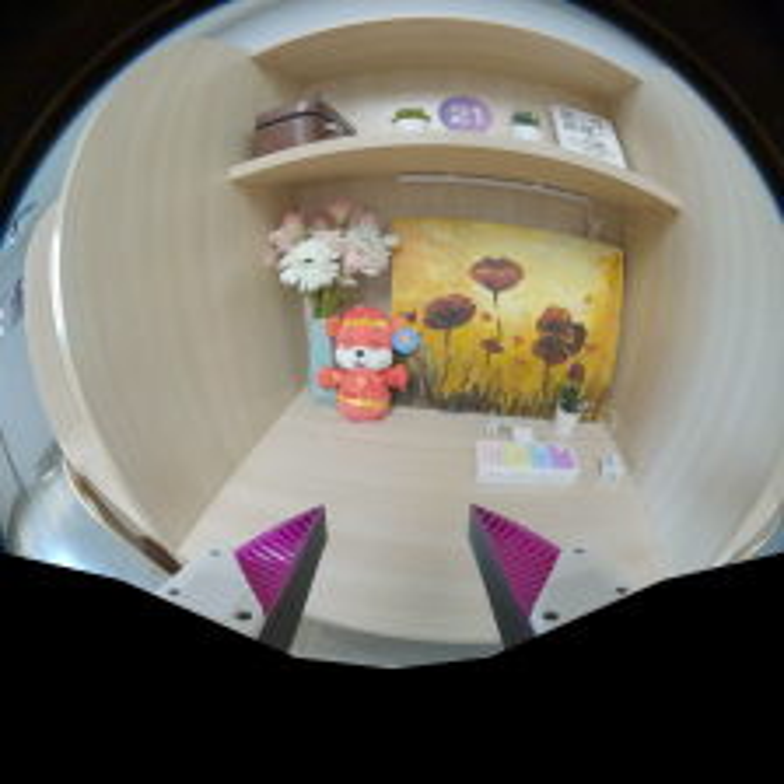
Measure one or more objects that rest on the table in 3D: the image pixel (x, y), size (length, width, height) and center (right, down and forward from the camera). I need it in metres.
1. white pastel box: [495, 460], [0.186, 0.063, 0.038], [0.229, 0.127, 0.474] m

